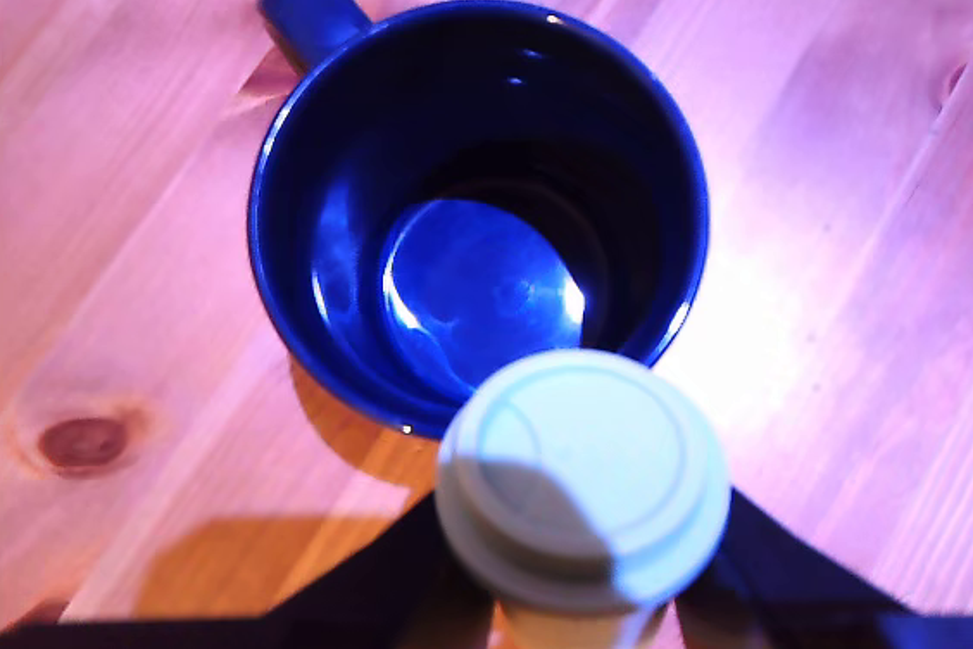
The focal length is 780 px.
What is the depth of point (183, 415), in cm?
22.2
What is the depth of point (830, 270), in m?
0.237
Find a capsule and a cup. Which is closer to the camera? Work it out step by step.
Capsule: pixel (583, 480), depth ≈ 8.3 cm
Cup: pixel (316, 244), depth ≈ 16.0 cm
Depths: 8.3 < 16.0
Closer to the camera: capsule
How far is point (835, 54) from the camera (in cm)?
24.8
